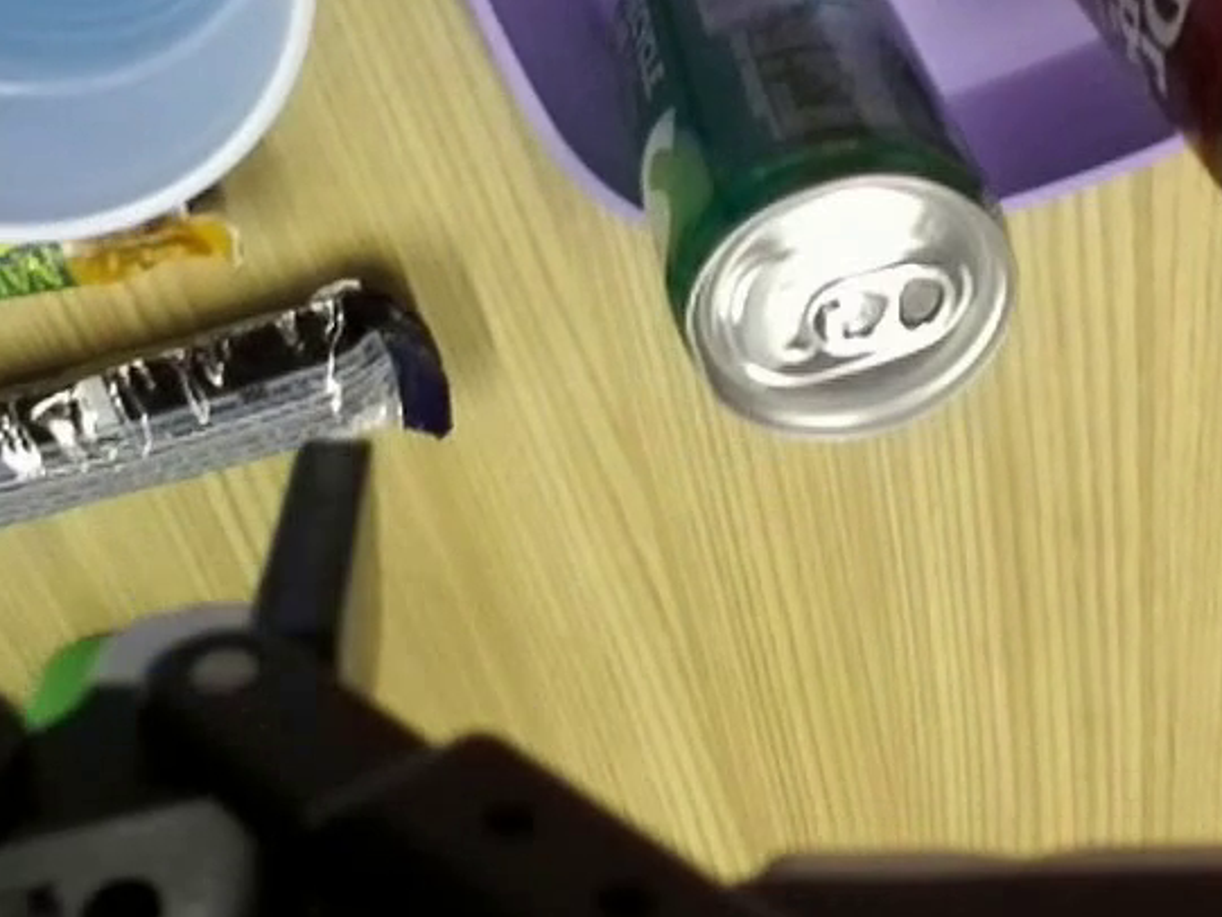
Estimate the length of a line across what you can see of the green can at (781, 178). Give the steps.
True size ≈ 5.0 cm
Edge pixels: (659, 246), (932, 96)
Apparent size = √((932 − 659)² + (246 − 96)²) = 311 px
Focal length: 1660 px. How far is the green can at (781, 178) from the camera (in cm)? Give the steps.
Depth = focal length × true size / apparent size = 1660 × 5.0 / 311 = 26.7 cm
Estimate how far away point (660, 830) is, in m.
0.527
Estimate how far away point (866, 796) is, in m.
0.521
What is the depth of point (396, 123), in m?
0.367
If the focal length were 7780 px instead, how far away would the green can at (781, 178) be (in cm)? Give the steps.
Depth = focal length × true size / apparent size = 7780 × 5.0 / 311 = 125.1 cm
